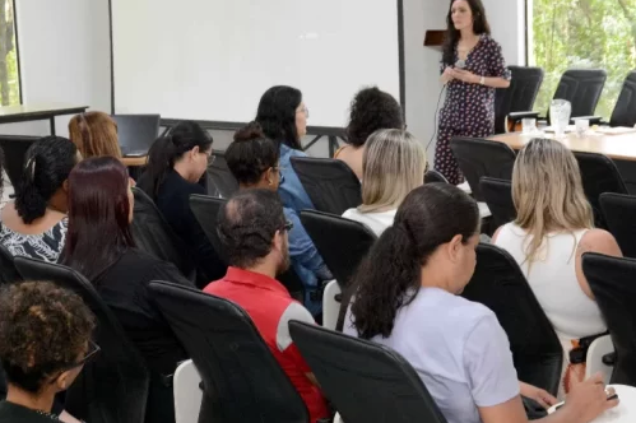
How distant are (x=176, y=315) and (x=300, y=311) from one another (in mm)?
346

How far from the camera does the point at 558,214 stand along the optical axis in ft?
13.2

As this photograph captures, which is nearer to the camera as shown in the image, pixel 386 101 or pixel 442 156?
pixel 386 101

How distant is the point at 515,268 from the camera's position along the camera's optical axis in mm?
3800

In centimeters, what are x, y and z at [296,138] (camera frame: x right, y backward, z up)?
(-11, -630, 36)

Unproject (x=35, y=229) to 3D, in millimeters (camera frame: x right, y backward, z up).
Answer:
(-1031, -4698, -67)

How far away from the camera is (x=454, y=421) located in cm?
290

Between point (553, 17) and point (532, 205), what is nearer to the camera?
point (532, 205)

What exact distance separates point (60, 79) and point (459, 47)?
16.9 ft

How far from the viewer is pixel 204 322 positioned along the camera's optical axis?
3.32 m

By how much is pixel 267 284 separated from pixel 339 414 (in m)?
0.58

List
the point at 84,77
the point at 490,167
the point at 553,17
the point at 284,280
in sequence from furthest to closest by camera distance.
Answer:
the point at 84,77 > the point at 553,17 > the point at 490,167 > the point at 284,280

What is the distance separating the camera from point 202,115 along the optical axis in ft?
37.6

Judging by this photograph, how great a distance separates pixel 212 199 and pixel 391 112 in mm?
1386

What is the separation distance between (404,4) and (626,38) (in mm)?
1717

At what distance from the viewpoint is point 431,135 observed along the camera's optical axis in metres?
10.6

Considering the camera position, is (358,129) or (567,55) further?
(567,55)

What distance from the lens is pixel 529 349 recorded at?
159 inches

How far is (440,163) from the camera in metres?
8.68

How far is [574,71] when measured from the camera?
952 centimetres

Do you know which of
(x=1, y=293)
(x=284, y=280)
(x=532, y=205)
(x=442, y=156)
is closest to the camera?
(x=1, y=293)

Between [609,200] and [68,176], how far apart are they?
195 centimetres

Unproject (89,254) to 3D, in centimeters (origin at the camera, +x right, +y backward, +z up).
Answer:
(-72, -407, -13)
